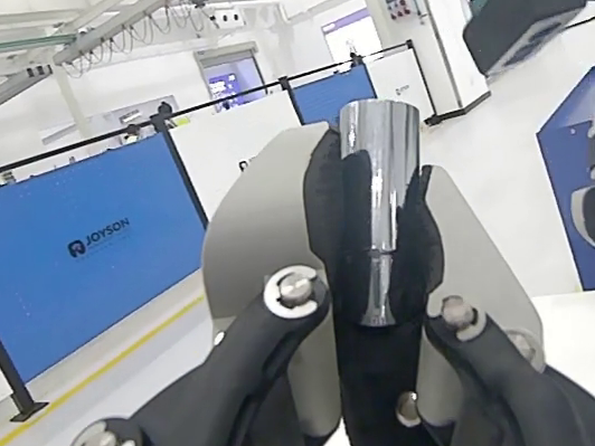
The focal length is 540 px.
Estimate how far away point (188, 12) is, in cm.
669.4
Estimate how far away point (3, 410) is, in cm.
256.6
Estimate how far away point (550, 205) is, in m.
2.794
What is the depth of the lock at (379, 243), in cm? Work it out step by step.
Physical span ≈ 5.0 cm
Opposite edges: (379, 98), (379, 325)
Apparent span = 325 - 98 = 227 px
Depth = focal length · physical span / apparent span = 540 · 5.0 / 227 = 11.9 cm
